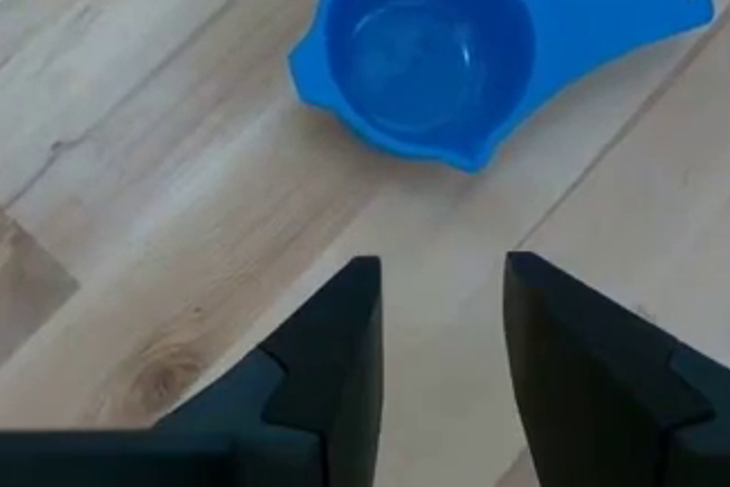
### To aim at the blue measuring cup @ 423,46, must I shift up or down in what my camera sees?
up

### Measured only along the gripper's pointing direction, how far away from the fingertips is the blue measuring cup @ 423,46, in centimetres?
13.4 cm

